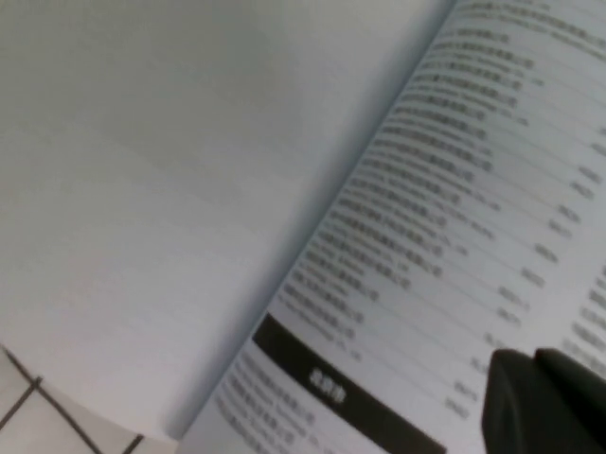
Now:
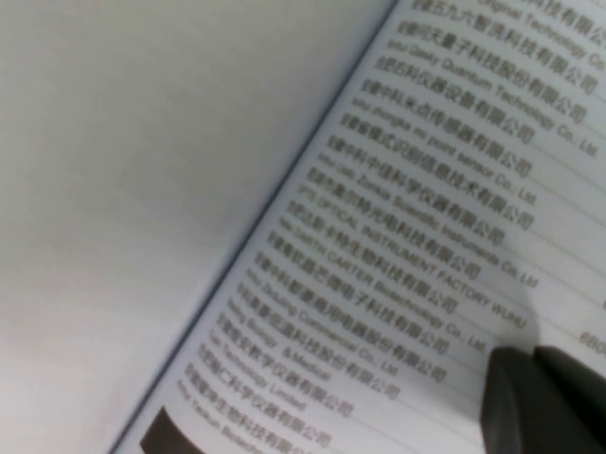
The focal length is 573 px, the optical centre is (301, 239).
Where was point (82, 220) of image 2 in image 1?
[207, 209]
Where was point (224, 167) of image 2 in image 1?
[295, 178]
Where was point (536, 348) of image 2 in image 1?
on the gripper
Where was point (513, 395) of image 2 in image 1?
on the gripper
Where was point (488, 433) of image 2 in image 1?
on the gripper
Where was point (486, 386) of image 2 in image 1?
on the gripper
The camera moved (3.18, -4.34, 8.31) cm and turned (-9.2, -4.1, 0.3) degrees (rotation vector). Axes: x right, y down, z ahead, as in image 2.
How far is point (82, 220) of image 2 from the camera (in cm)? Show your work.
Same point in image 1: (207, 209)
Lens distortion: small
Corrected for the turn = (207, 209) rotated by (9.2, 4.1, -0.3) degrees = (247, 116)
Disparity in x = 247 - 82 = 165 px
Pixels from centre = 247 - 301 = -54 px
Depth = (focal length · move right - pixels from centre · move ahead) / disparity = (573 · 3.18 - (-54) · 8.31) / 165 = (1822.14 - (-448.74)) / 165 = 2270.88 / 165 = 13.8 cm
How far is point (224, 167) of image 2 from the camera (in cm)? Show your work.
Same point in image 1: (295, 178)
Lens distortion: small
Corrected for the turn = (295, 178) rotated by (9.2, 4.1, -0.3) degrees = (336, 82)
Disparity in x = 336 - 224 = 112 px
Pixels from centre = 336 - 301 = 35 px
Depth = (focal length · move right - pixels from centre · move ahead) / disparity = (573 · 3.18 - 35 · 8.31) / 112 = (1822.14 - 290.85) / 112 = 1531.29 / 112 = 13.7 cm
